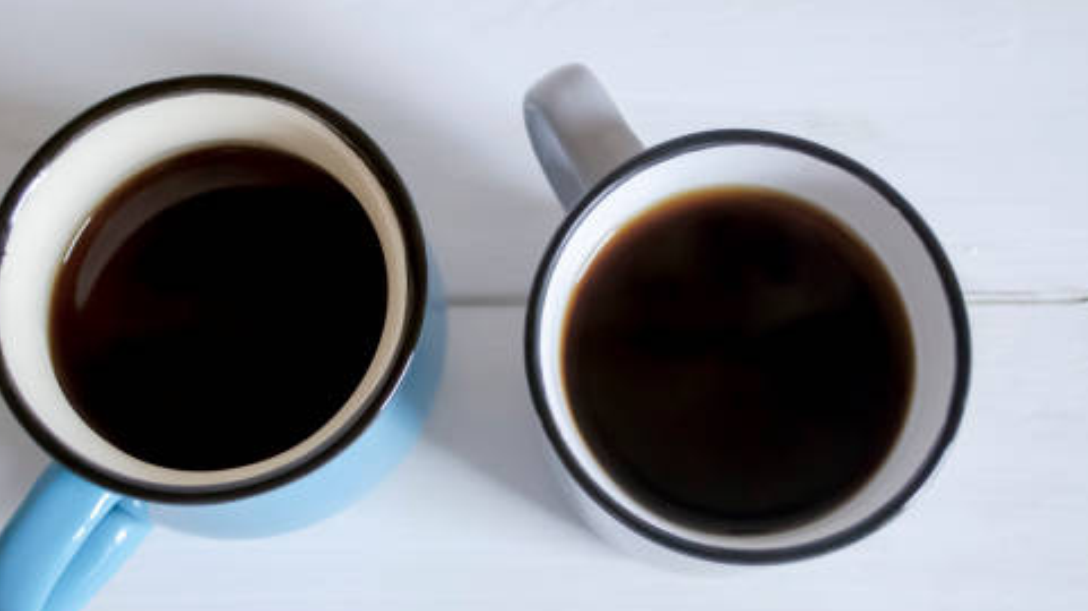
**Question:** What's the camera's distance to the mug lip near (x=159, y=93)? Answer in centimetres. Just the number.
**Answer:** 34.3

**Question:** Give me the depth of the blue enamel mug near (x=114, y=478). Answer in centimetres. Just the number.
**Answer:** 32.0

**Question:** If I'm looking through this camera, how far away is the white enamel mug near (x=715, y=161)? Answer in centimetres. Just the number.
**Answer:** 35.0

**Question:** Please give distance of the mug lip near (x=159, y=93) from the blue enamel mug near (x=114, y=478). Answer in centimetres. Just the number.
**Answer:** 7.6

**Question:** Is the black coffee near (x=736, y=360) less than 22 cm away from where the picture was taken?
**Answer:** No.

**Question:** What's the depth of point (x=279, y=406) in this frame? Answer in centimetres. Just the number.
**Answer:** 35.9

